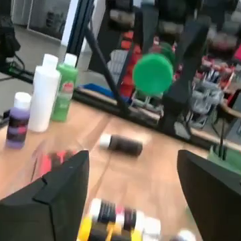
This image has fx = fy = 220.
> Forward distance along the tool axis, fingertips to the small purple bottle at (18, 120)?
0.25 metres
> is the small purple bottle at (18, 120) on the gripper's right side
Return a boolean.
false
